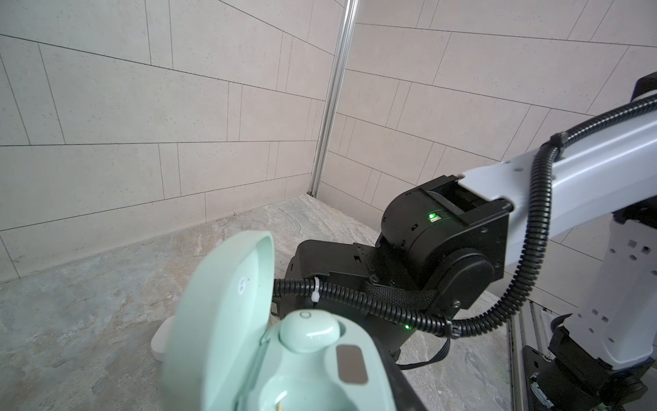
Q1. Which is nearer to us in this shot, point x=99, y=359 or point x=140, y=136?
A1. point x=99, y=359

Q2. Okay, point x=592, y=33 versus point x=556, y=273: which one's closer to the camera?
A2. point x=592, y=33

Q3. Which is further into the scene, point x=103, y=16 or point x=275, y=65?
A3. point x=275, y=65

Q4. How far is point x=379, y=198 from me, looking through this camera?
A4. 33 in

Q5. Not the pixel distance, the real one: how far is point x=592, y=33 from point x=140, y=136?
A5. 36 in

